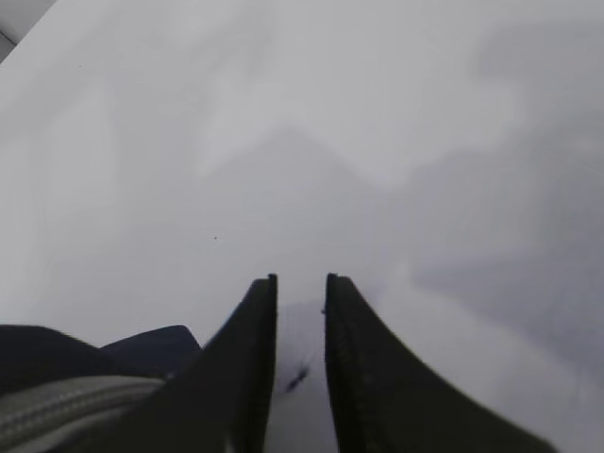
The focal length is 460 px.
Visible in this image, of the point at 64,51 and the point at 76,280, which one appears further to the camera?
the point at 64,51

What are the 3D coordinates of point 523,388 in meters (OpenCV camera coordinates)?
(0.086, 0.071, 0.184)

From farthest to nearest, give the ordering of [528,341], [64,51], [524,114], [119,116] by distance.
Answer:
[64,51] > [119,116] > [524,114] > [528,341]

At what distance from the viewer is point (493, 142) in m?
0.241

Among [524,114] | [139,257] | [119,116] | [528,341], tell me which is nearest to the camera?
[528,341]

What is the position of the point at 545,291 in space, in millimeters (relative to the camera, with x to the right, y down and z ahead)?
(102, 35, 198)

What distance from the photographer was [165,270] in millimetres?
286

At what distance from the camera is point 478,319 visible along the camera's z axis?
0.666ft

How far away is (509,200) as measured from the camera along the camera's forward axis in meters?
0.223

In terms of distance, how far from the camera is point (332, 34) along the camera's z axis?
0.333 metres

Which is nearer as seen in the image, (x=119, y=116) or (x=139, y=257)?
(x=139, y=257)

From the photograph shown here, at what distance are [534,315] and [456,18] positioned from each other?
0.628 feet

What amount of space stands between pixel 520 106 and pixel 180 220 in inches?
8.31

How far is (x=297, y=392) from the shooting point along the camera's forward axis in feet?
0.716

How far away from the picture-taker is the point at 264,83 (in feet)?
1.102

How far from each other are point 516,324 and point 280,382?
0.109 metres

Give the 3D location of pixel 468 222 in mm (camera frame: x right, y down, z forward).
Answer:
(80, 6, 226)

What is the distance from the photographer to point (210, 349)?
0.273 feet

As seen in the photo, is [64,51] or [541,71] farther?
[64,51]

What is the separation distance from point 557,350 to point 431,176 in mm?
100

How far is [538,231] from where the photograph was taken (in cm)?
21.1

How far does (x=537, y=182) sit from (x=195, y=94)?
25.2cm

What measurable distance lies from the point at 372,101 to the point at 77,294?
0.228 meters
